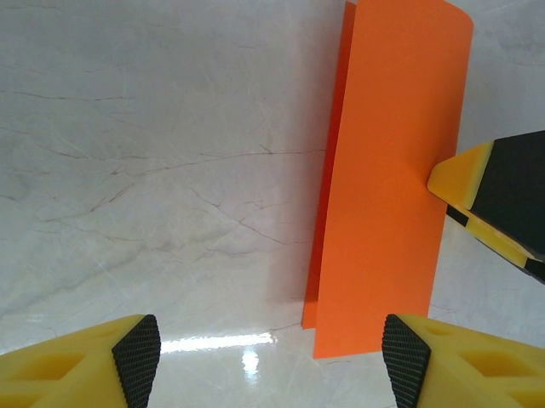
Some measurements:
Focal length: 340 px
How far away does point (24, 265) sit from the point where this was shot, in cm? Roughly is fine.
Answer: Roughly 14 centimetres.
What's the z-distance of point (494, 365) from the camera, in cm? Roughly is fine.
Answer: Roughly 7 centimetres.
Which is nearer to us in this shot, point (530, 359) or point (336, 217)?
Answer: Point (530, 359).
Measure how far point (336, 217) and point (412, 364) are from each other. Answer in cm. Roughly is fine.
Answer: Roughly 10 centimetres.
which is deeper point (297, 165) or point (412, 364)
Answer: Point (297, 165).
How far back from the lens is point (444, 191), in cm? Roughly is fine.
Answer: Roughly 18 centimetres.
